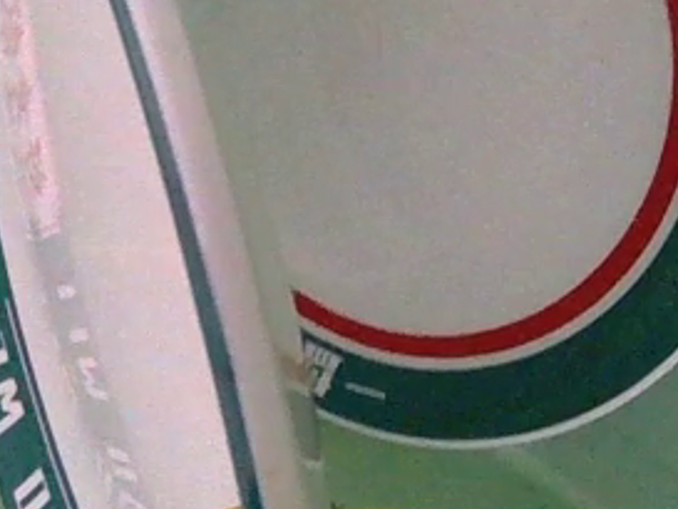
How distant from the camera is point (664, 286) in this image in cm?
20.2

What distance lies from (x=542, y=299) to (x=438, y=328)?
0.028 m

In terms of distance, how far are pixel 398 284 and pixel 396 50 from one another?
0.056 m

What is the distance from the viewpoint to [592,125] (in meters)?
0.207

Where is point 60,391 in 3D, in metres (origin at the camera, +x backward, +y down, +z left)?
(-0.183, 0.026, 0.052)

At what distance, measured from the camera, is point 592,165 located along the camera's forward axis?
209mm

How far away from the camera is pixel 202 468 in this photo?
0.483 ft

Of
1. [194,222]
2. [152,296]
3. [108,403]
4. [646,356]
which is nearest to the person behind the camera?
[194,222]

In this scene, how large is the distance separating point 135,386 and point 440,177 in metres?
0.098

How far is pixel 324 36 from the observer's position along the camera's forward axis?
23.7 centimetres

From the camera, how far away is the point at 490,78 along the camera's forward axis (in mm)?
218

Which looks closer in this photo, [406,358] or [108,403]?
[108,403]

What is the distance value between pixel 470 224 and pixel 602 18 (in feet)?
0.181

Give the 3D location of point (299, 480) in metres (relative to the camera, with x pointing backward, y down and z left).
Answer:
(-0.063, 0.014, 0.003)

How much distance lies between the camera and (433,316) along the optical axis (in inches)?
9.38

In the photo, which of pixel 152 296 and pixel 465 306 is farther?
pixel 465 306

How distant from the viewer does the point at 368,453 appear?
25.6cm

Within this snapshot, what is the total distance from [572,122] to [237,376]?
16.3 cm

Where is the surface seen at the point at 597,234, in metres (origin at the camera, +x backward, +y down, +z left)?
(-0.212, -0.004, -0.055)

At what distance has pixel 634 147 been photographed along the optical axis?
201mm

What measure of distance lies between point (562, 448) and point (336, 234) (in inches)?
3.19

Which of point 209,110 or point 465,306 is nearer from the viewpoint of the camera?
point 209,110

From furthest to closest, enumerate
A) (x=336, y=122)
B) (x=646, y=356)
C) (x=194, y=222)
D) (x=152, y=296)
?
1. (x=336, y=122)
2. (x=646, y=356)
3. (x=152, y=296)
4. (x=194, y=222)
